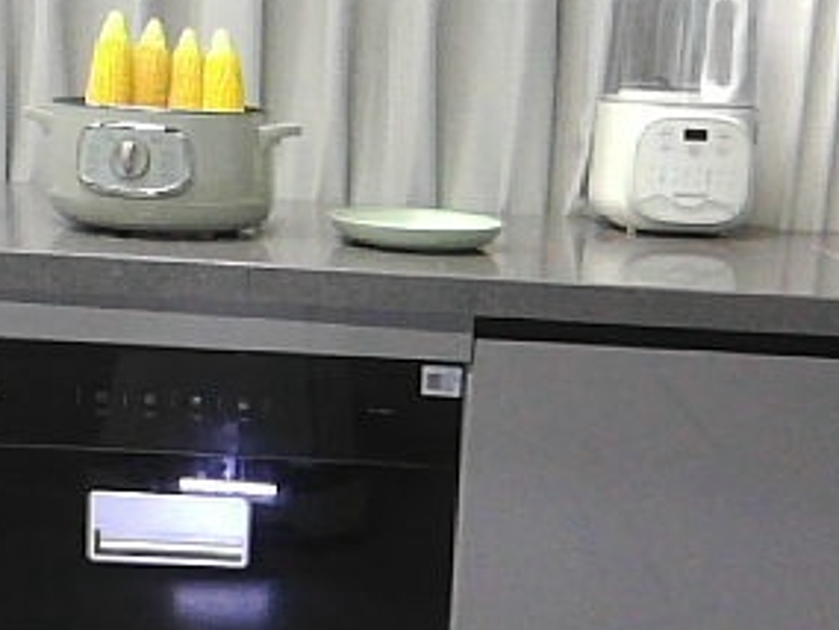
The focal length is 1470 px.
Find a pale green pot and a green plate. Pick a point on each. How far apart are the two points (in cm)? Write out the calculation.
Pale green pot: at (163, 166), depth ≈ 151.3 cm
Green plate: at (416, 231), depth ≈ 156.9 cm
Offset across the image ≈ 26.4 cm
Depth offset = 156.9 − 151.3 = 5.6 cm
Distance = √(offset across the image² + depth offset²) = √(26.4² + 5.6²) = 27.0 cm
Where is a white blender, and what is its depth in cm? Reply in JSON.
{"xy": [681, 98], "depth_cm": 185.9}
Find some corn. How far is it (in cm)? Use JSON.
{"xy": [163, 66], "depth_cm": 167.8}
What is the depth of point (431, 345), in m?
1.473
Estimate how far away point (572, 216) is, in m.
2.027
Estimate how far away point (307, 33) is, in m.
2.023
